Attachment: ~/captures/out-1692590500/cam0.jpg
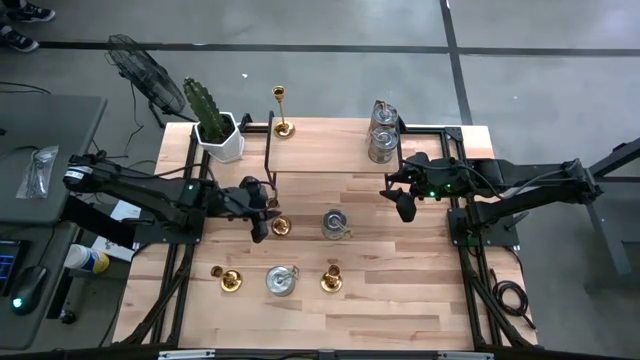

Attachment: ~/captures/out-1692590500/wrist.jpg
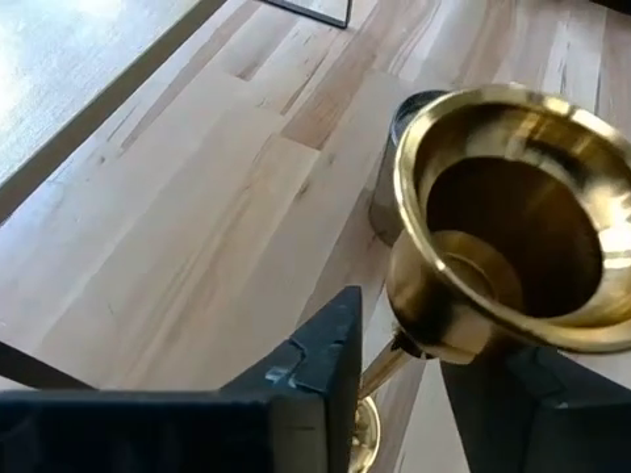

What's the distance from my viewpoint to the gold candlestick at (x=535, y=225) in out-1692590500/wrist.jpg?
9.5 centimetres.
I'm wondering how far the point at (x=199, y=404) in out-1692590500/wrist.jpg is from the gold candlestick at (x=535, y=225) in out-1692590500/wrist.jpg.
8.6 centimetres.
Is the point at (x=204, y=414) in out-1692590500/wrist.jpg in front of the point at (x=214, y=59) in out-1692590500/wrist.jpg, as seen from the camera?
Yes.
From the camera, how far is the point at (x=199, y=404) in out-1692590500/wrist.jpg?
3.6 centimetres.
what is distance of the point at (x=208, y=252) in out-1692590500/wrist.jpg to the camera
31.0 centimetres.
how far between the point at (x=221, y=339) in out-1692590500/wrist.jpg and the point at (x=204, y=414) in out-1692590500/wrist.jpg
25.4 centimetres.
